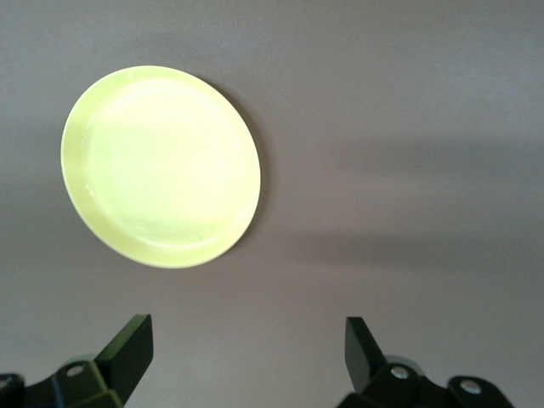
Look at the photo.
How do I reposition the tool tip sideways and up or down so it's aimed at the yellow plate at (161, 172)? Report lengths in inches. Return JSON. Count right and down as positive. -> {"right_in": -3.7, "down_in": -2.9}
How far forward must the end effector still travel before its fingertips draw even with the yellow plate? Report lengths in inches. Return JSON. -> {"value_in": 6.1}
